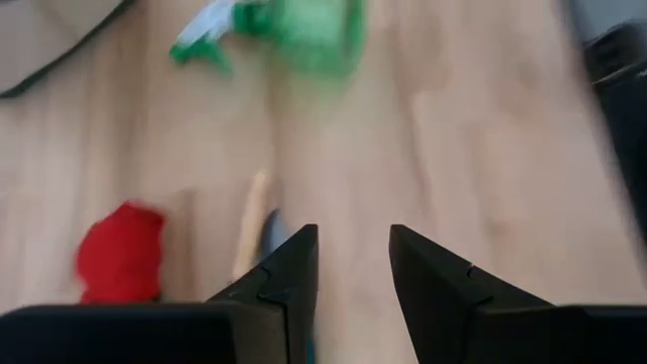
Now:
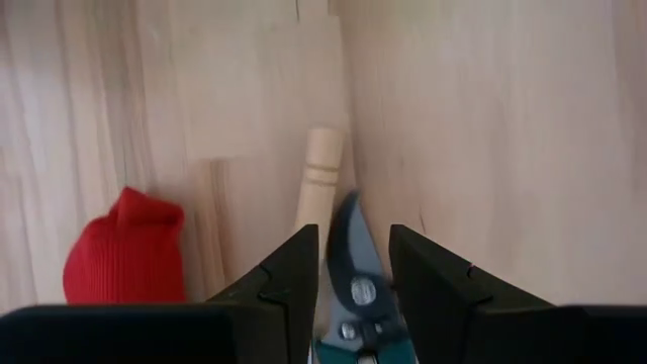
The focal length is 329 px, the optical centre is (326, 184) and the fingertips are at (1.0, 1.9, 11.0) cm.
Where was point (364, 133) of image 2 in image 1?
[285, 178]
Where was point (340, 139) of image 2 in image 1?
[269, 180]
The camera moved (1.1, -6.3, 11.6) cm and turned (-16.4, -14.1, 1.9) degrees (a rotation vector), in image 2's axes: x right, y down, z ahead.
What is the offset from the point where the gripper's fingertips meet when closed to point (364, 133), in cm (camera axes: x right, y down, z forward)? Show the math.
Same point in image 1: (285, 178)
Lens distortion: small
Without the rotation = (285, 178) rotated by (16.4, 14.1, -1.9) degrees = (365, 80)
Parallax in y = 80 − 133 = -53 px
Pixels from centre = 80 − 184 = -104 px
Depth = (focal length × move down − pixels from centre × move ahead) ÷ parallax = (329 × (-6.3) − (-104) × 11.6) ÷ (-53) = (-2072.7 − (-1206.4)) ÷ (-53) = -866.3 ÷ (-53) = 16.3 cm
Right of the camera = (x − centre x) × depth ÷ focal length = (364 − 326) × 16.3 ÷ 329 = 1.9 cm
Down from the camera = (y − centre y) × depth ÷ focal length = (133 − 184) × 16.3 ÷ 329 = -2.5 cm
From the fingertips = (right, down, depth) − fingertips = (1.9, -2.5, 16.3) − (1.0, 1.9, 11.0) = (0.9, -4.4, 5.3) cm
If I closed now, would that point be between the fingertips? no
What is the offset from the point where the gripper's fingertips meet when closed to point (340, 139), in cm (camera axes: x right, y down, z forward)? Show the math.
Same point in image 1: (269, 180)
Lens distortion: small
Without the rotation = (269, 180) rotated by (16.4, 14.1, -1.9) degrees = (349, 84)
Parallax in y = 84 − 139 = -55 px
Pixels from centre = 84 − 184 = -100 px
Depth = (focal length × move down − pixels from centre × move ahead) ÷ parallax = (329 × (-6.3) − (-100) × 11.6) ÷ (-55) = (-2072.7 − (-1160)) ÷ (-55) = -912.7 ÷ (-55) = 16.6 cm
Right of the camera = (x − centre x) × depth ÷ focal length = (340 − 326) × 16.6 ÷ 329 = 0.7 cm
Down from the camera = (y − centre y) × depth ÷ focal length = (139 − 184) × 16.6 ÷ 329 = -2.3 cm
From the fingertips = (right, down, depth) − fingertips = (0.7, -2.3, 16.6) − (1.0, 1.9, 11.0) = (-0.3, -4.2, 5.6) cm
If I closed now, would that point be between the fingertips? no
